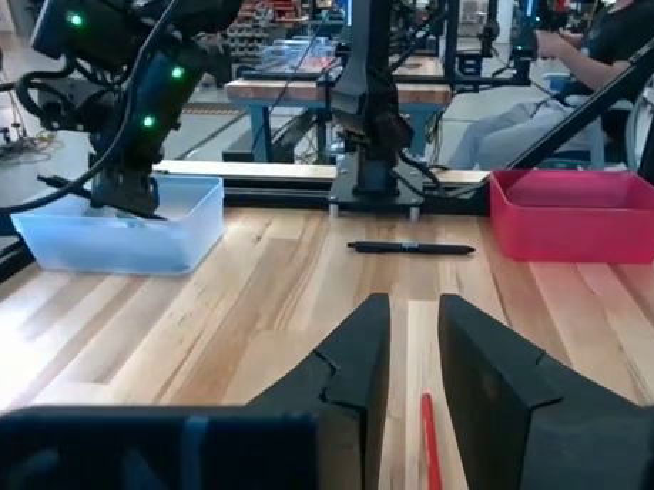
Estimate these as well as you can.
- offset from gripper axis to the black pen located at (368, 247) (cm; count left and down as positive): 2.4, 13.8
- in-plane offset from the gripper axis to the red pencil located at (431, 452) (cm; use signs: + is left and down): -2.3, 17.6
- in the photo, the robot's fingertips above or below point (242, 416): above
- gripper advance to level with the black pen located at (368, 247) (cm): 40.3
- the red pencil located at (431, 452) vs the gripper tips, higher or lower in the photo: lower
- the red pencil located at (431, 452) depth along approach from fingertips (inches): 5.3
